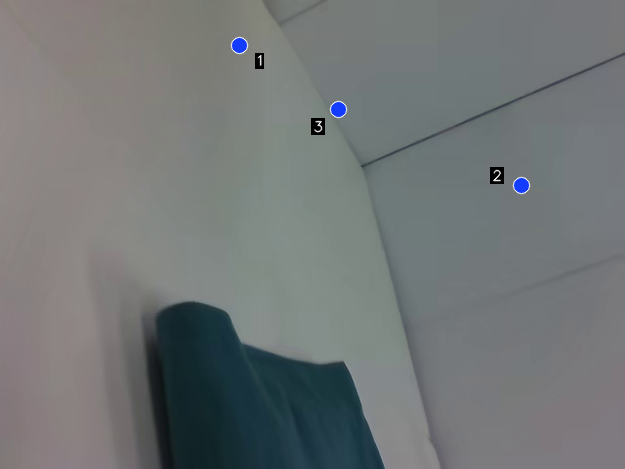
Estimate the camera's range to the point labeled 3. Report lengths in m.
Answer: 1.087 m.
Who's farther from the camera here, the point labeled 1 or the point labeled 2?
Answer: The point labeled 2.
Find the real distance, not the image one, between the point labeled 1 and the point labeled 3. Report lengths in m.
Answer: 0.428 m.
